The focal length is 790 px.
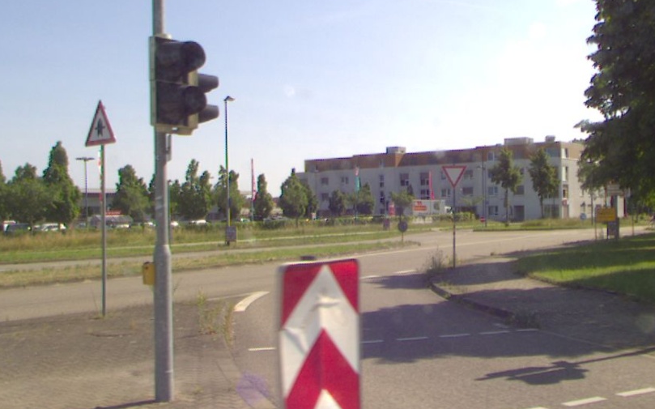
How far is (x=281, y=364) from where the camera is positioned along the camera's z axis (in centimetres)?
918

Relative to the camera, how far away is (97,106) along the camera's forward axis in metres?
13.4

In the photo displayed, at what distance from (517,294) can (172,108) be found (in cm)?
1088

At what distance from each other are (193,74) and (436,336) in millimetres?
5705

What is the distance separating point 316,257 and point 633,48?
57.3 ft

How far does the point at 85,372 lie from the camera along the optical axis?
8.95 m

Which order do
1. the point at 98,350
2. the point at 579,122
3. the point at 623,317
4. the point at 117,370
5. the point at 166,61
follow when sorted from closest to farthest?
the point at 166,61 < the point at 117,370 < the point at 98,350 < the point at 623,317 < the point at 579,122

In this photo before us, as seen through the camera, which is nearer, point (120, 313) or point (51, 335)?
point (51, 335)

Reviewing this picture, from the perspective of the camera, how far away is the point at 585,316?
41.5ft

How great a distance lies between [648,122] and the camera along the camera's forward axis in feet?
51.9

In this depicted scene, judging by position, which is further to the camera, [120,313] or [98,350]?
[120,313]

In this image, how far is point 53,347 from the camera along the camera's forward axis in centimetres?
1022

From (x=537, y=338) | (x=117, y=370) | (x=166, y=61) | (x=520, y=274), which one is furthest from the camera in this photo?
(x=520, y=274)

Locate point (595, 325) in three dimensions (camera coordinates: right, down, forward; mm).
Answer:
(4134, 1801, 11969)

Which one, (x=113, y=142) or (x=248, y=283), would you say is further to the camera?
(x=248, y=283)

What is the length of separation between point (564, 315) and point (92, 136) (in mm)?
8428

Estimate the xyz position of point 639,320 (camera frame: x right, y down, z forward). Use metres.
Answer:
(4.85, 1.73, 12.05)

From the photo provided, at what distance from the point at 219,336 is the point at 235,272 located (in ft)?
49.1

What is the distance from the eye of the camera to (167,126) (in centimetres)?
711

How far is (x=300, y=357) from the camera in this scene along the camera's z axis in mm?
9661

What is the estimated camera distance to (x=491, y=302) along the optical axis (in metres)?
14.7

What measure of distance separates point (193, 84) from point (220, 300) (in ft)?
29.5

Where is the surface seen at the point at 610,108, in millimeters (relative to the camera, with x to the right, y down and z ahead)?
(10840, -3506, 29820)
